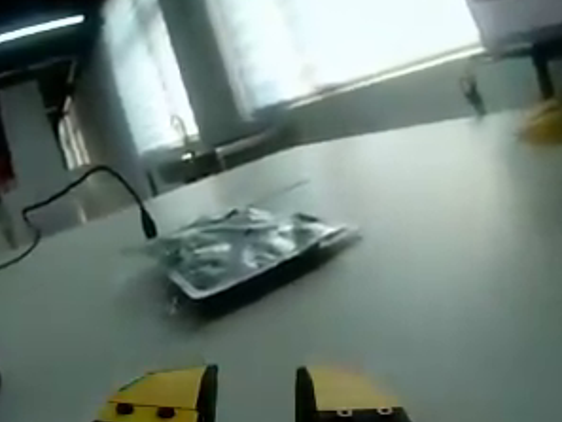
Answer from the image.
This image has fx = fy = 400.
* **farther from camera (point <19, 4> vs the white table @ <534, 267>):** point <19, 4>
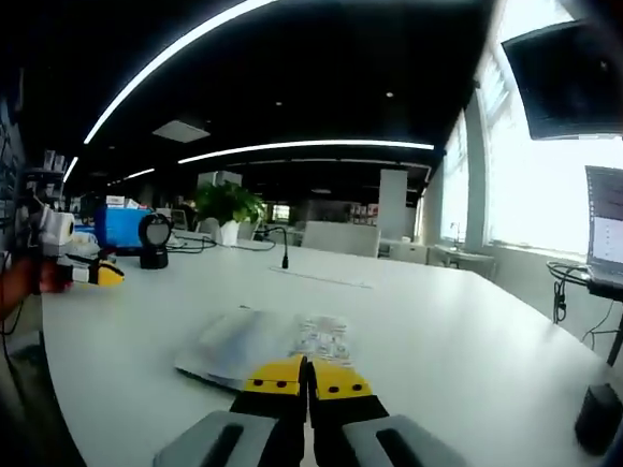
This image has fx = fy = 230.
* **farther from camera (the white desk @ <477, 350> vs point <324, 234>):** point <324, 234>
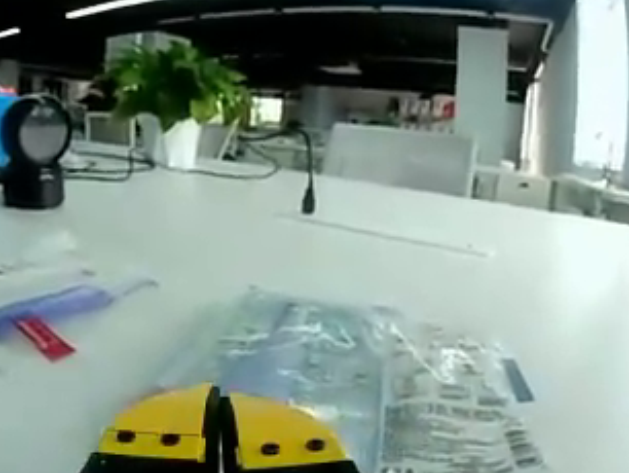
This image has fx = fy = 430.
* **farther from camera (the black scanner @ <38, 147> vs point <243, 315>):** the black scanner @ <38, 147>
